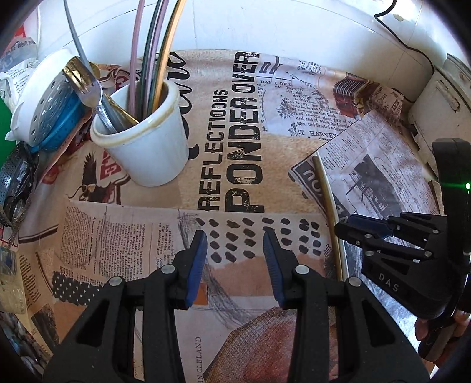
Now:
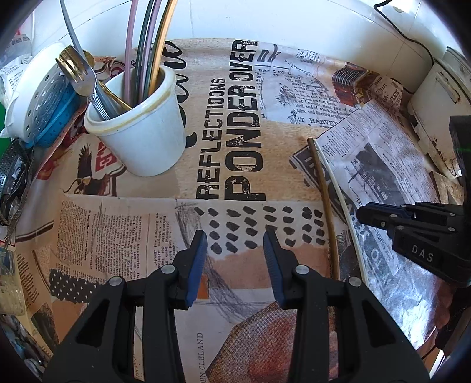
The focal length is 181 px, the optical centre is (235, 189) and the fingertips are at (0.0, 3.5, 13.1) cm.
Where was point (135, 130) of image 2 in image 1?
[140, 144]
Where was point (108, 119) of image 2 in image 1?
[114, 133]
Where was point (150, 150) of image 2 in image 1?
[154, 161]
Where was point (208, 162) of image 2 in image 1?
[209, 174]
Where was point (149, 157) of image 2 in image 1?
[152, 168]
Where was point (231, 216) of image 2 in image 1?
[231, 227]
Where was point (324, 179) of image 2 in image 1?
[322, 191]
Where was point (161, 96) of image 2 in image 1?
[165, 112]
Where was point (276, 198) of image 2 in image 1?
[274, 210]
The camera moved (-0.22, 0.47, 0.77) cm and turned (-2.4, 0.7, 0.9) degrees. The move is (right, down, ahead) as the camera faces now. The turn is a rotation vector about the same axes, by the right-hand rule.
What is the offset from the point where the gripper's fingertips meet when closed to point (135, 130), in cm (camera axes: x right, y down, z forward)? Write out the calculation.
Same point in image 1: (140, 144)
Lens distortion: too large to triangulate
Depth by eye ≈ 11.7 cm
Right of the camera ≈ -7.6 cm
Down from the camera ≈ -4.5 cm
Offset = (right, down, depth) - fingertips = (-7.6, -4.5, 11.7) - (0.0, 3.5, 13.1) = (-7.6, -8.0, -1.4) cm
Would the fingertips close on that exact spot? no
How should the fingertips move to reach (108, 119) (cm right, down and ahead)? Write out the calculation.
Same point in image 1: (114, 133)
Lens distortion: too large to triangulate
Depth by eye ≈ 13.3 cm
Right of the camera ≈ -12.3 cm
Down from the camera ≈ -6.7 cm
Offset = (right, down, depth) - fingertips = (-12.3, -6.7, 13.3) - (0.0, 3.5, 13.1) = (-12.3, -10.2, 0.2) cm
Would the fingertips close on that exact spot? no
